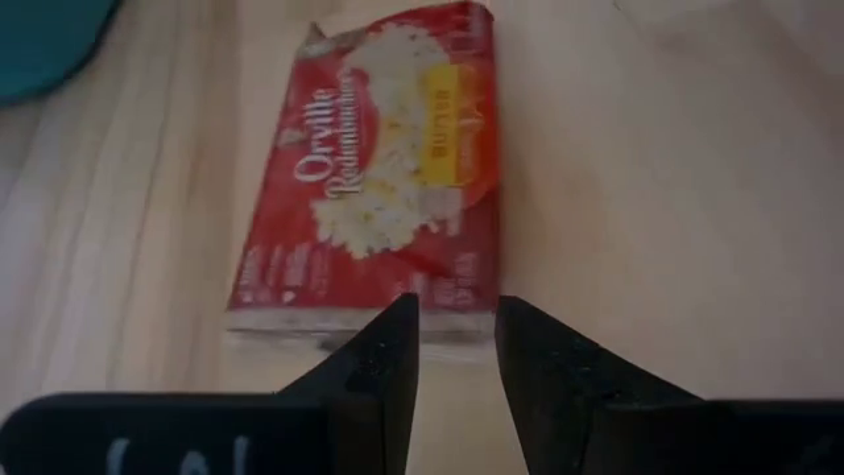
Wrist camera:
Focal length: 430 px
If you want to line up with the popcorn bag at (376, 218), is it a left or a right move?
left
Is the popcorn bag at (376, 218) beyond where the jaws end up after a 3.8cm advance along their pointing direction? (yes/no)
yes
